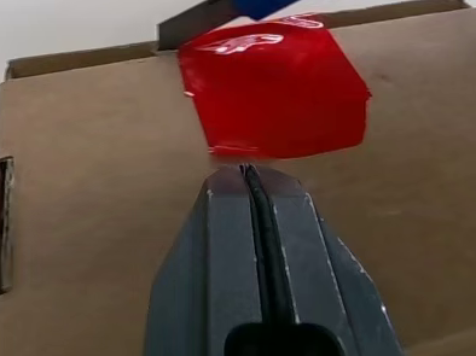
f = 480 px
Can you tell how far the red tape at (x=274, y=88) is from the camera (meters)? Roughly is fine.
0.13 meters

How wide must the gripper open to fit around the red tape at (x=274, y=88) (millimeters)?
45 millimeters

